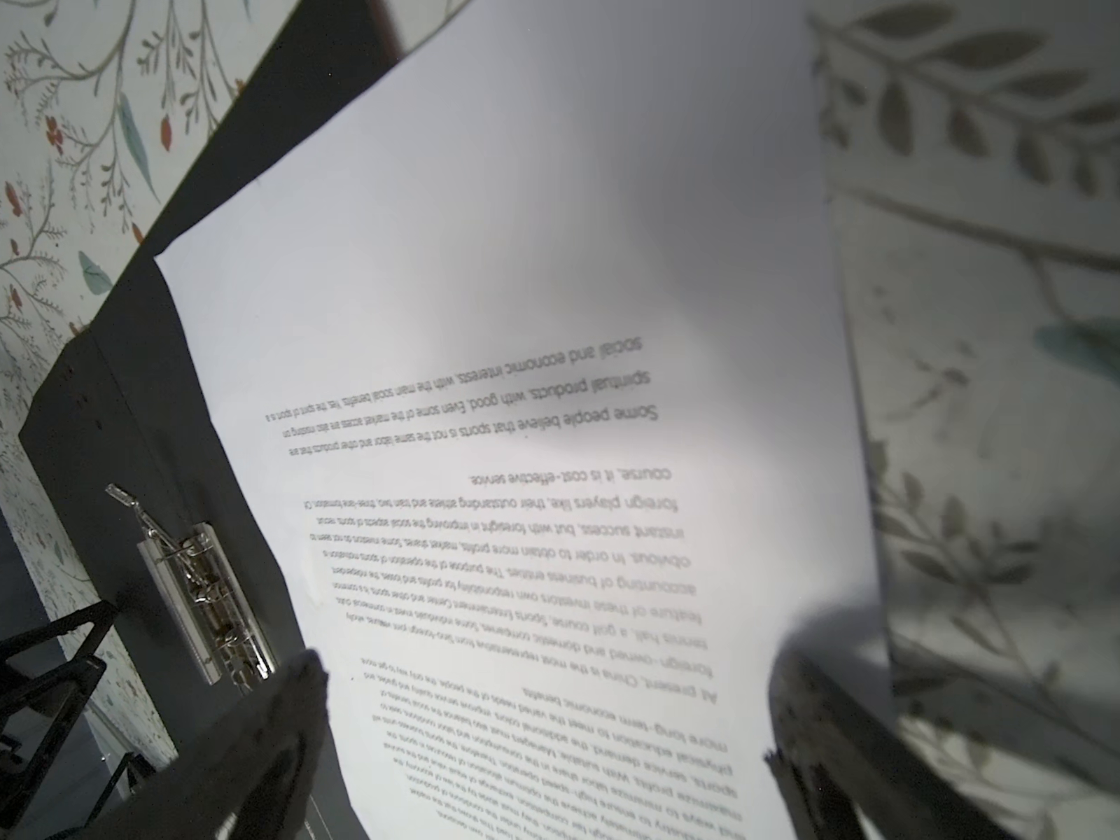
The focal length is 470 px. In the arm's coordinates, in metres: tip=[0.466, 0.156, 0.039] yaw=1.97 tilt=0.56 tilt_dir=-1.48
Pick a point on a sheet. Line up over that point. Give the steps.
Sheet: pixel (510, 307)
Spot straight below the gripper: (601, 600)
Gap right in the image ≈ -0.023 m
Gap up in the image ≈ 0.065 m
Image right, in the arm's axes = (cos(yaw), sin(yaw)) = (cos(1.97), sin(1.97)) = (-0.389, 0.921)
Image up, in the arm's axes = (-sin(yaw), cos(yaw)) = (-0.921, -0.389)
Move = gap right × image right + gap up × image up = -0.023 × (-0.389, 0.921) + 0.065 × (-0.921, -0.389) = (-0.051, -0.046) m
Goal = tip + move = (0.466, 0.156) + (-0.051, -0.046) = (0.415, 0.110) m
Distance to move = √((-0.051)² + (-0.046)²) = 0.069 m
Lined up before moving (within 0.02 m)? 0.069 ≥ 0.02, so no
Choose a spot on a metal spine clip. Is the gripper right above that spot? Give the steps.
Metal spine clip: pixel (239, 649)
Spot straight below the gripper: (601, 600)
Gap right in the image ≈ -0.205 m
Gap up in the image ≈ -0.111 m
Image right, in the arm's axes = (cos(yaw), sin(yaw)) = (cos(1.97), sin(1.97)) = (-0.389, 0.921)
Image up, in the arm's axes = (-sin(yaw), cos(yaw)) = (-0.921, -0.389)
Move = gap right × image right + gap up × image up = -0.205 × (-0.389, 0.921) + (-0.111) × (-0.921, -0.389) = (0.182, -0.146) m
Goal = tip + move = (0.466, 0.156) + (0.182, -0.146) = (0.648, 0.010) m
Distance to move = √(0.182² + (-0.146)²) = 0.233 m
Lined up (within 0.02 m)? 0.233 ≥ 0.02, so no
